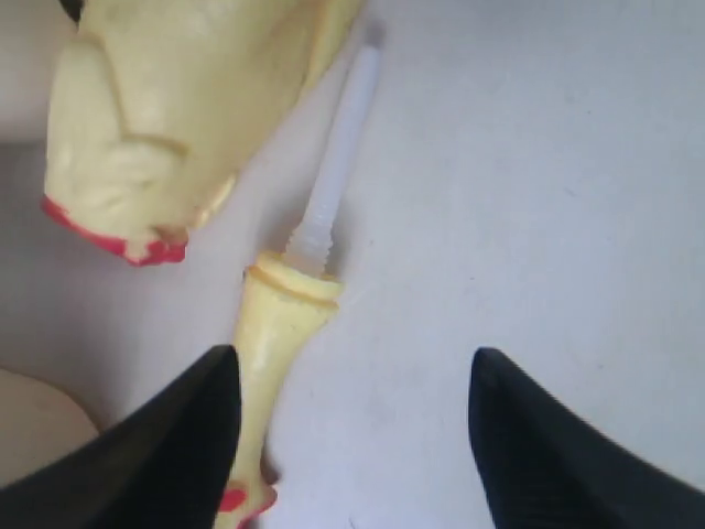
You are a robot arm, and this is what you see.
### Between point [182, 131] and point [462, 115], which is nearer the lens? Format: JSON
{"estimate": "point [182, 131]"}

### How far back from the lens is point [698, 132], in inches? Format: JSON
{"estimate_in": 9.5}

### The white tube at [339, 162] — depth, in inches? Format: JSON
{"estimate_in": 9.6}

